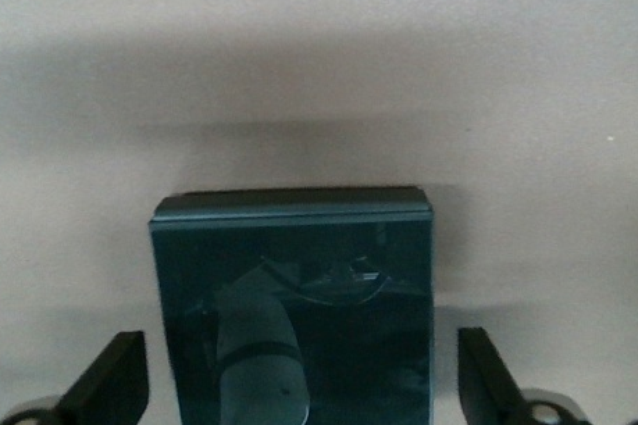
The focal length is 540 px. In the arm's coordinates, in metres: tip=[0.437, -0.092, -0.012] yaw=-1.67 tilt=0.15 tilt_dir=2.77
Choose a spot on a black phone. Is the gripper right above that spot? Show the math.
Black phone: pixel (295, 327)
Spot straight below the gripper: (302, 340)
Offset right in the picture ~ 0.001 m
Offset up in the picture ~ 0.021 m
Picture right, in the arm's axes = (cos(yaw), sin(yaw)) = (cos(-1.67), sin(-1.67)) = (-0.099, -0.995)
Picture up, in the arm's axes = (-sin(yaw), cos(yaw)) = (0.995, -0.099)
Move = offset right * picture right + offset up * picture up = 0.001 * (-0.099, -0.995) + 0.021 * (0.995, -0.099) = (0.021, -0.003) m
Target = tip + move = (0.437, -0.092) + (0.021, -0.003) = (0.458, -0.095) m
Length of the move = sqrt(0.021**2 + (-0.003)**2) = 0.021 m
Lined up (within 0.02 m)? 0.021 >= 0.02, so no
